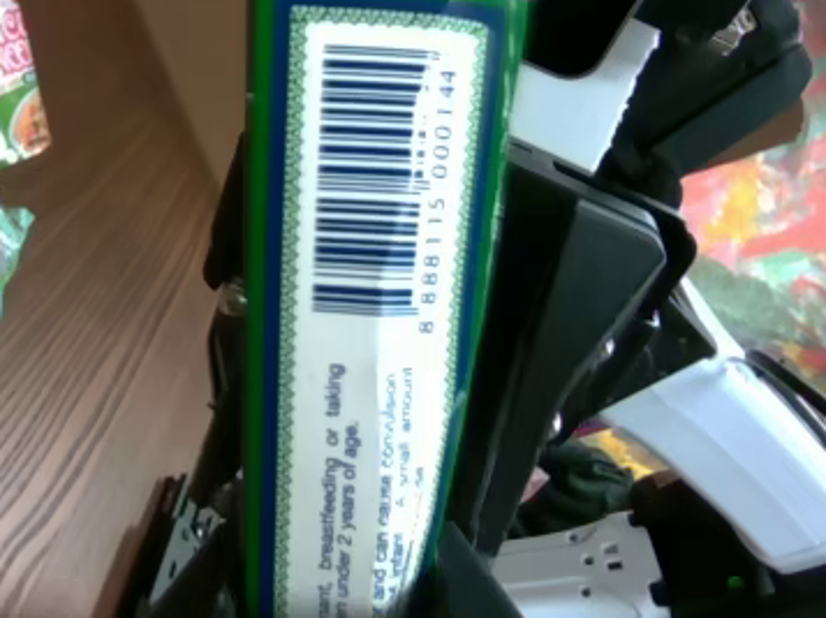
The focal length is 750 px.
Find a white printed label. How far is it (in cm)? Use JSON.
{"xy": [392, 89], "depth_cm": 6.4}
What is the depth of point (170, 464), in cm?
64.2
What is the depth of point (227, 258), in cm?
19.1
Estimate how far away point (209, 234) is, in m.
0.842
